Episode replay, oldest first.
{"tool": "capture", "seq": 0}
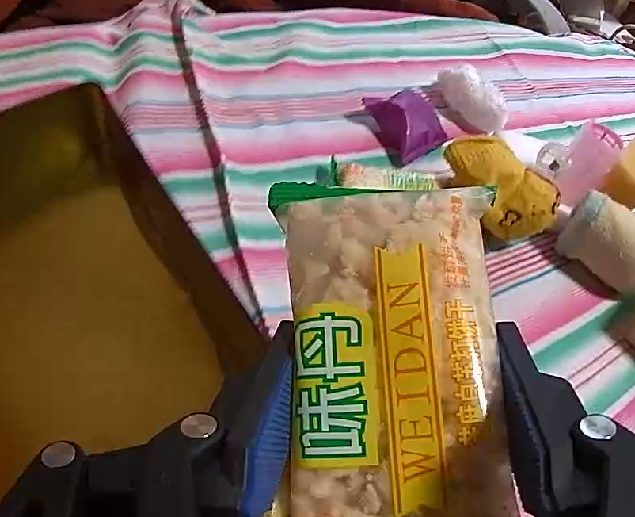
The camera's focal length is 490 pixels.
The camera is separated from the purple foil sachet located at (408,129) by 340 mm.
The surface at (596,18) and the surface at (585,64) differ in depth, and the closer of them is the surface at (585,64).
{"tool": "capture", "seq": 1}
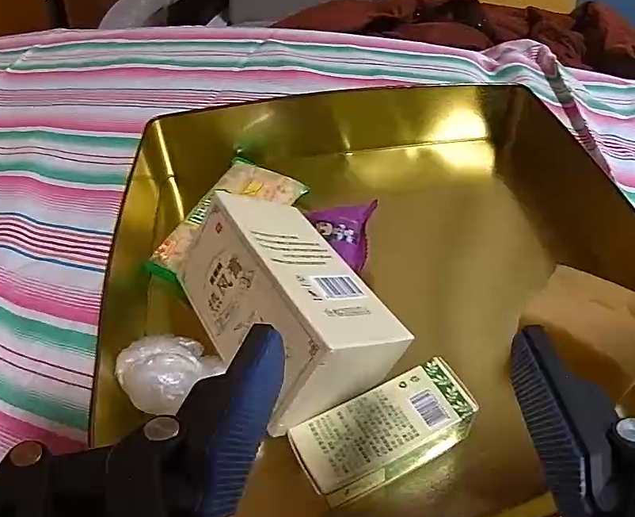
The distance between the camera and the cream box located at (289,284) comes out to 182 mm.
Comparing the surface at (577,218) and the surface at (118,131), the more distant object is the surface at (118,131).
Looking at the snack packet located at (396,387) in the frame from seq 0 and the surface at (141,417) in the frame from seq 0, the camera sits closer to the snack packet located at (396,387) in the frame from seq 0.
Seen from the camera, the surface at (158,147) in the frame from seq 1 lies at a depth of 310 mm.
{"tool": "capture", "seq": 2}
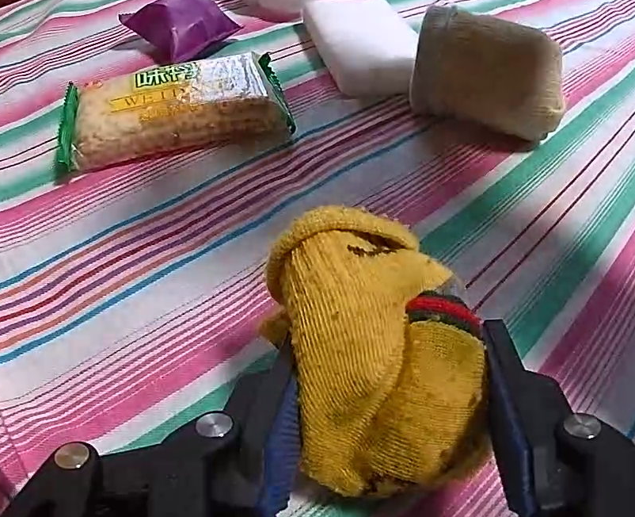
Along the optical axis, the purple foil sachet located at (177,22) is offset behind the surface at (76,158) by 53 mm.
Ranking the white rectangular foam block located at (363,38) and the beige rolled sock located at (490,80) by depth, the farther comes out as the white rectangular foam block.
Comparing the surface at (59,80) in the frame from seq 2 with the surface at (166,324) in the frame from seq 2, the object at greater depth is the surface at (59,80) in the frame from seq 2.
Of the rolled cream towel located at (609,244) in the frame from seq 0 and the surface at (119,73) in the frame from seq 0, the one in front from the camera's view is the rolled cream towel located at (609,244) in the frame from seq 0.
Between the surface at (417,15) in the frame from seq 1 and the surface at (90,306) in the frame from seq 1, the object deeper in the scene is the surface at (417,15) in the frame from seq 1.
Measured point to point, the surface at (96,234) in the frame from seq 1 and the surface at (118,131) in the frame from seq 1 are 120 mm apart.
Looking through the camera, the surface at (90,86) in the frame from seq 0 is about 259 mm away.
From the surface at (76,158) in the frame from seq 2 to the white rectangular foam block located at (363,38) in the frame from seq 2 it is 162 mm.
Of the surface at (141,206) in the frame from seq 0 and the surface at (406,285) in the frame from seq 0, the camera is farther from the surface at (141,206) in the frame from seq 0.
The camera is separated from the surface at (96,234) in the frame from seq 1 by 307 mm.
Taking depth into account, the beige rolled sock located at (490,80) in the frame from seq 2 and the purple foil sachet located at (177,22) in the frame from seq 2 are 171 mm apart.
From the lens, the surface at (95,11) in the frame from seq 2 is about 297 mm away.
